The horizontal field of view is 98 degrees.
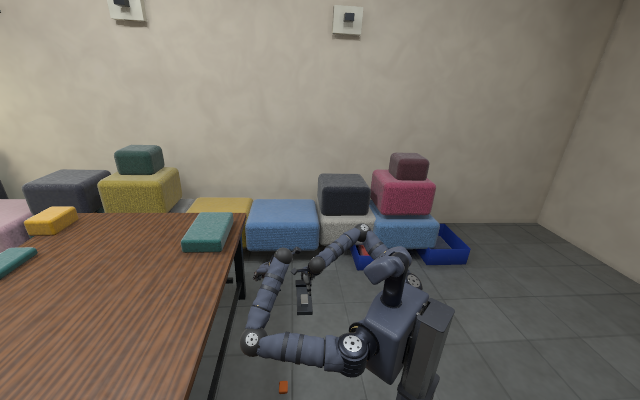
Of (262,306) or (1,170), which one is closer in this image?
(262,306)

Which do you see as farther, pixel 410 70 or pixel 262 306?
pixel 410 70

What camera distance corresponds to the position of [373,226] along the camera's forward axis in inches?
126.00

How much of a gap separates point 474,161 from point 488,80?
105.7 centimetres

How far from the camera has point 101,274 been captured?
163.9 cm

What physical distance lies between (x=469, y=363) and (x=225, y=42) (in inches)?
151.93

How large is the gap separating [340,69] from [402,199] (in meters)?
1.70

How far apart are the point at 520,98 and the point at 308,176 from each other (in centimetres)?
296.4

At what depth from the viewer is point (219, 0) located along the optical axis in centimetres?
297.5

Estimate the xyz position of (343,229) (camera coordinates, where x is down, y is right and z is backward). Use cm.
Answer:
(33.3, 26.5, -318.0)

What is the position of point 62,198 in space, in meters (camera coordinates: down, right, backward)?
(-0.015, -2.543, -2.780)

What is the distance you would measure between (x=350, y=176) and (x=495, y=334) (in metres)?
2.10

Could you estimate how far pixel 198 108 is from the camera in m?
3.38

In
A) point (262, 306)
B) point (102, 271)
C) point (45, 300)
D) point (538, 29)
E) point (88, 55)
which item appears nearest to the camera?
point (262, 306)

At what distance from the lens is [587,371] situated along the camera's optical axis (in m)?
2.16

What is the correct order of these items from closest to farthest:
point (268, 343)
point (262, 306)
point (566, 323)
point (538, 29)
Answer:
1. point (268, 343)
2. point (262, 306)
3. point (566, 323)
4. point (538, 29)

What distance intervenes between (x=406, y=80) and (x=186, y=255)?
312.5cm

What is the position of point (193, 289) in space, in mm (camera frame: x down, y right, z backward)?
(496, -701, -1559)

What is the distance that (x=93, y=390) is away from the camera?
1049 mm

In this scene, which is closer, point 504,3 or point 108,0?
point 108,0

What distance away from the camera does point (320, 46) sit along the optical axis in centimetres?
323.4

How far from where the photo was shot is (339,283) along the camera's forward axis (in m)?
2.96

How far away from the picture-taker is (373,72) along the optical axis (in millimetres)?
3396
